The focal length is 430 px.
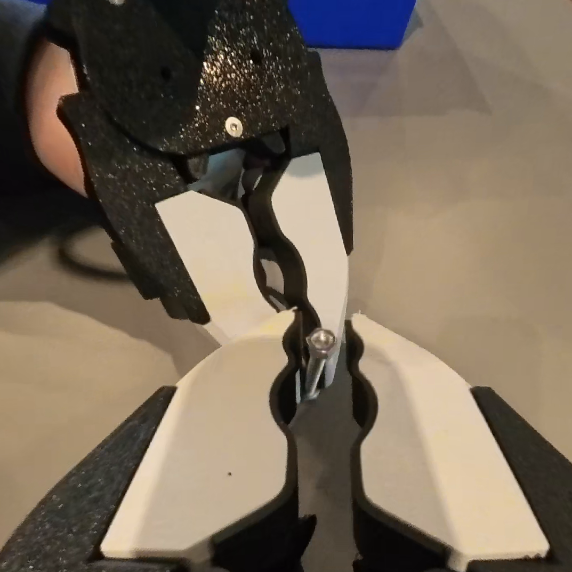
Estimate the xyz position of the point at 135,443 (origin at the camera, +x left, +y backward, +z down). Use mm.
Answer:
(27, -79, 30)

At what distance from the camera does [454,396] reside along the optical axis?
86 millimetres

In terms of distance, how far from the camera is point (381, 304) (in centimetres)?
21.5

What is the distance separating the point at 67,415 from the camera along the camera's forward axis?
0.174m

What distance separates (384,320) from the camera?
0.689ft

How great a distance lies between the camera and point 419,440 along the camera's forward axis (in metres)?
0.075

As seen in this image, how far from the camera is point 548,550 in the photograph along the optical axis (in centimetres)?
5.3

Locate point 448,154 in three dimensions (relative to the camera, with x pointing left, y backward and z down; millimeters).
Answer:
(-109, -289, -82)

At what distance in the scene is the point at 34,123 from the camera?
17.4 centimetres

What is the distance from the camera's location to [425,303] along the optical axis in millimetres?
217

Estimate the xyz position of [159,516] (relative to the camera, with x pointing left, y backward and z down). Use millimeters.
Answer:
(19, -64, 37)

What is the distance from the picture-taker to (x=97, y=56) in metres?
0.131
